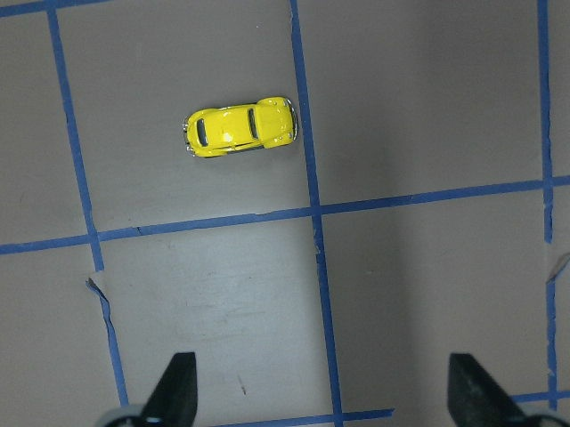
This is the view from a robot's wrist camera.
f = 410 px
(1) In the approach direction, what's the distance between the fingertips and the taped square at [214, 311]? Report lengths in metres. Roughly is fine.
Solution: 0.29
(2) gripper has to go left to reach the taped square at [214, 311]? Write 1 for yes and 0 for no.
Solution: 1
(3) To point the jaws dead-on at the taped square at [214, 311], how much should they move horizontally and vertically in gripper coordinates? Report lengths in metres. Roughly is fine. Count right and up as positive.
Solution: (-0.09, -0.08)
